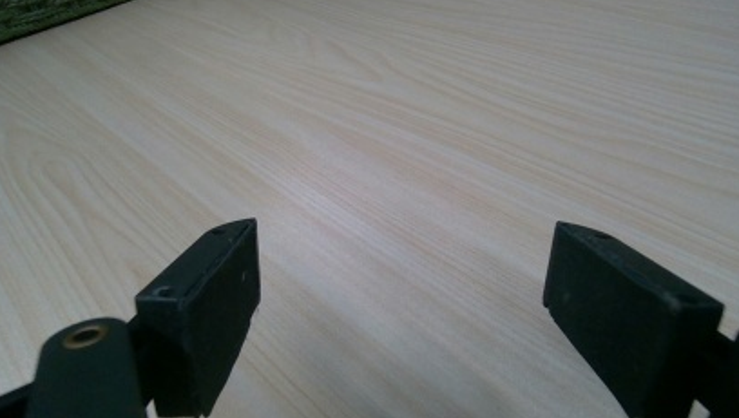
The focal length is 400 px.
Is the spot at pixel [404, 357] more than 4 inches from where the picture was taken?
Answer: yep
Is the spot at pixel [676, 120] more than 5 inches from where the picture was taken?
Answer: yep
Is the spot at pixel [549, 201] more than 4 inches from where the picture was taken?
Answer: yep
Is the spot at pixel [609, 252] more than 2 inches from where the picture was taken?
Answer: yep
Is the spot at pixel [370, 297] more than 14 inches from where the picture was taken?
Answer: nope
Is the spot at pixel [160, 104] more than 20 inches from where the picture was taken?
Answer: nope
